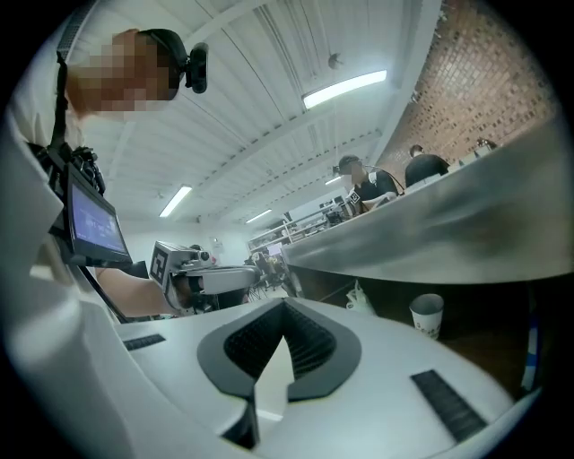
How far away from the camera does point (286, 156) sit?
2.554m

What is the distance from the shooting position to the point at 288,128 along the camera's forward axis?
5.833ft

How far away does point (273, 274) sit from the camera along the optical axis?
3.691 m

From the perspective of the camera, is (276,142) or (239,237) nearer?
(276,142)

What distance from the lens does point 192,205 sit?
9.579ft

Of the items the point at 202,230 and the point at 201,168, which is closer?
the point at 201,168

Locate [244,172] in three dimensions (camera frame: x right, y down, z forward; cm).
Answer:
(-87.1, -114.5, 258.6)

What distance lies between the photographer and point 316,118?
5.388ft

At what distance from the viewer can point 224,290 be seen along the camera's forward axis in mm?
177

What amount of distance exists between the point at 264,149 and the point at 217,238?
2866 mm

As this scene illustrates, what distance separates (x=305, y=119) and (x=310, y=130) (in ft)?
1.218

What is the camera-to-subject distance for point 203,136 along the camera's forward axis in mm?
1470

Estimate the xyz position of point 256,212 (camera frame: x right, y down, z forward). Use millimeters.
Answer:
(-994, -544, 4398)

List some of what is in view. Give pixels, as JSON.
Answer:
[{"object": "paper cup", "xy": [428, 315]}]

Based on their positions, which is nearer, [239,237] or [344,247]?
[344,247]

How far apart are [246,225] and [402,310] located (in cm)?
459.0

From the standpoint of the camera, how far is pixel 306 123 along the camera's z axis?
169.4 cm

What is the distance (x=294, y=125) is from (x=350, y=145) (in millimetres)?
1572
